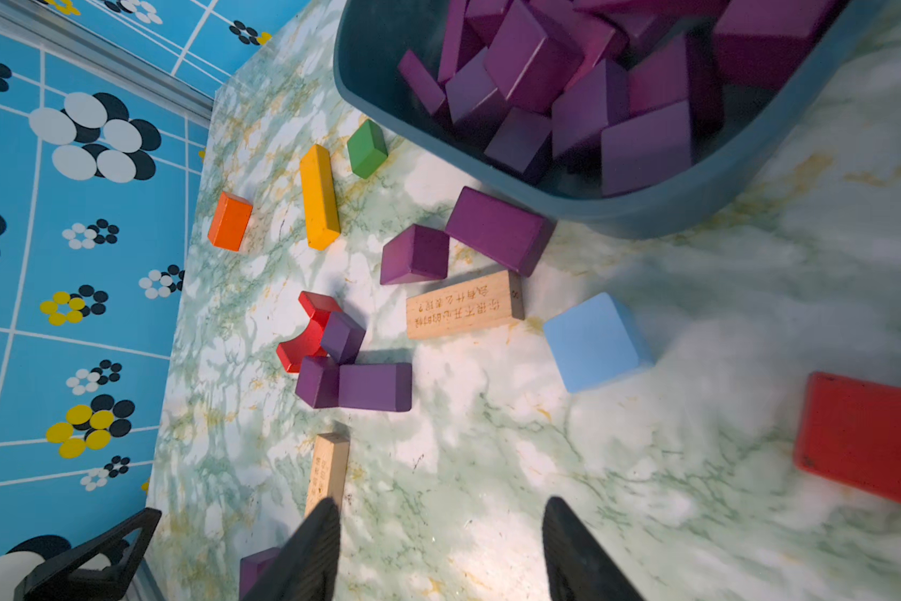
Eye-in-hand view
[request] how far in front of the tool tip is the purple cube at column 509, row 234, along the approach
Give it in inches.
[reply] Roughly 5in ahead of the tips.
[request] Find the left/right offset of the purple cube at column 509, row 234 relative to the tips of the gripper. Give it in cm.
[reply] Roughly 4cm to the right for the purple cube at column 509, row 234.
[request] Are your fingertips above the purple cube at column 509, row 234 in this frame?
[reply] No.
